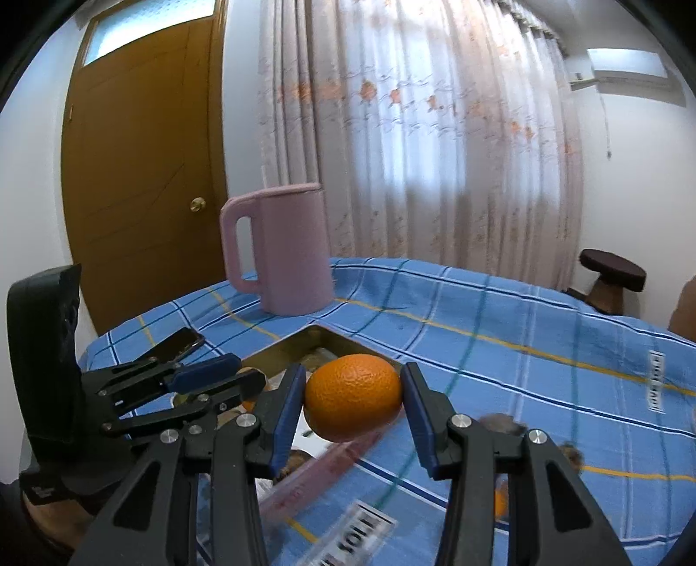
Query: What's the range from the camera to the spot at (276, 331)?
Result: 396 millimetres.
Query: I want to know how far the spot at (420, 420) is from the camera.
Result: It's 81 millimetres away.
Query: Of the spot at (193, 415) and the spot at (131, 371), which sits deeper in the scene?
Result: My answer is the spot at (131, 371).
Query: Tell me the distance between the spot at (285, 451) and the spot at (276, 331).
Result: I'd say 333 millimetres.
Query: farther from camera: the spot at (385, 518) or the spot at (285, 451)?
Result: The more distant is the spot at (385, 518).
Query: Let me check the distance from the spot at (193, 415) to the spot at (420, 420).
Result: I'd say 108 millimetres.
